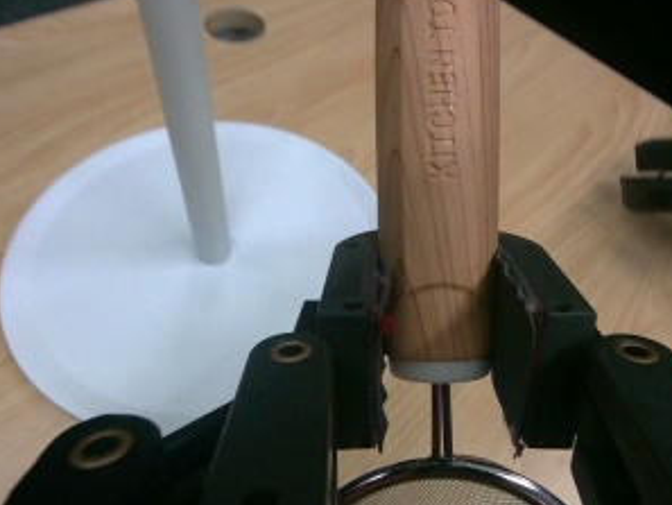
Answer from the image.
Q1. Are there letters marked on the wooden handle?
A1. Yes, there are letters

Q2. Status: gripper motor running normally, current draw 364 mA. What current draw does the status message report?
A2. 364 mA

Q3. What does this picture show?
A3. A black gripper holds a wooden-handled mesh strainer over a wood-grain table, next to a round white base with a pole.

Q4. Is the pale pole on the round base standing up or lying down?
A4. The pole is standing upright.

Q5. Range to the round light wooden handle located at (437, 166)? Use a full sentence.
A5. From where the picture was taken, the round light wooden handle located at (437, 166) is about 9.1 cm away.

